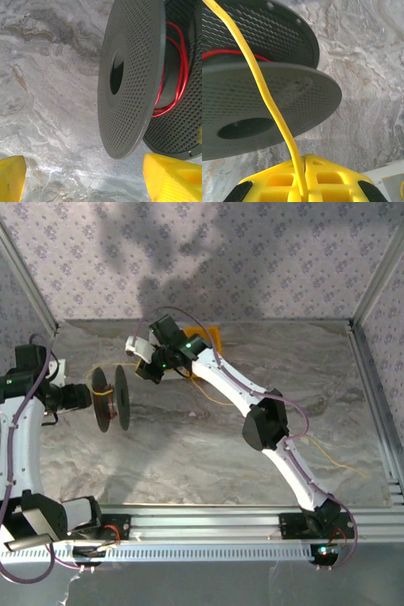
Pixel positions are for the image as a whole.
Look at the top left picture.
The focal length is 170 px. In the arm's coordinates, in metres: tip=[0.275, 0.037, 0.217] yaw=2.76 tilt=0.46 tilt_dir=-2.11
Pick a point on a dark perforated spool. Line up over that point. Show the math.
Dark perforated spool: pixel (137, 105)
Going straight down, the gripper lands at: (74, 121)
Offset right in the picture ≈ 0.046 m
Offset up in the picture ≈ 0.031 m
Picture right, in the arm's axes = (cos(yaw), sin(yaw)) = (cos(2.76), sin(2.76)) = (-0.928, 0.372)
Picture up, in the arm's axes = (-sin(yaw), cos(yaw)) = (-0.372, -0.928)
Move = offset right · picture right + offset up · picture up = 0.046 · (-0.928, 0.372) + 0.031 · (-0.372, -0.928) = (-0.054, -0.012) m
Goal = tip + move = (0.275, 0.037) + (-0.054, -0.012) = (0.221, 0.025) m
Distance to move = √((-0.054)² + (-0.012)²) = 0.055 m
Lined up already (within 0.02 m)? 0.055 ≥ 0.02, so no
